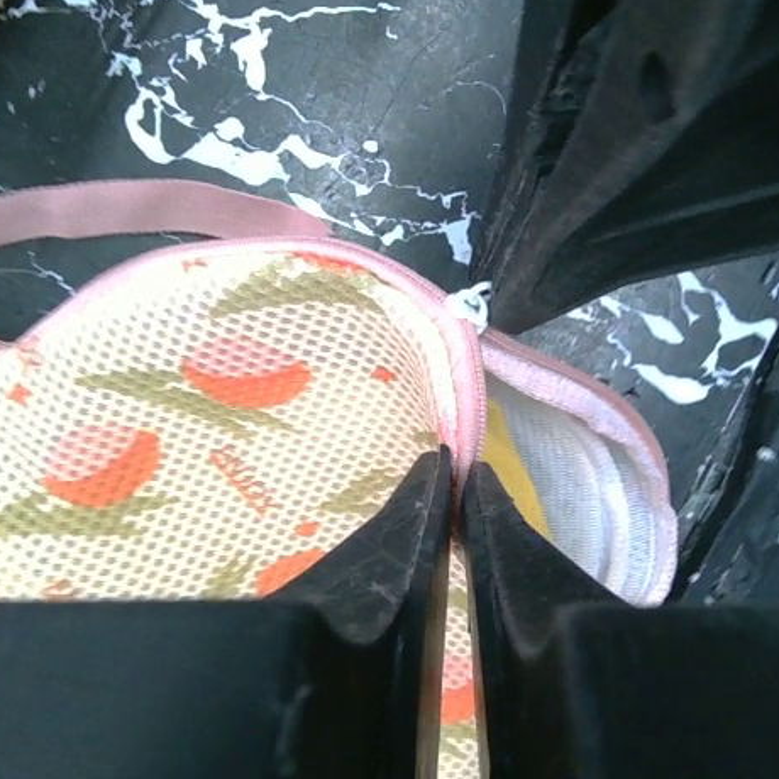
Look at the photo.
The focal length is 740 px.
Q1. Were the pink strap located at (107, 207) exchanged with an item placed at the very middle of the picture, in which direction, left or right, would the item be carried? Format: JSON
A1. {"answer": "left"}

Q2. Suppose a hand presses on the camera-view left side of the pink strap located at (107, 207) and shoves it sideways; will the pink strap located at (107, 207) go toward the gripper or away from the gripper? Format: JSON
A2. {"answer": "toward the gripper"}

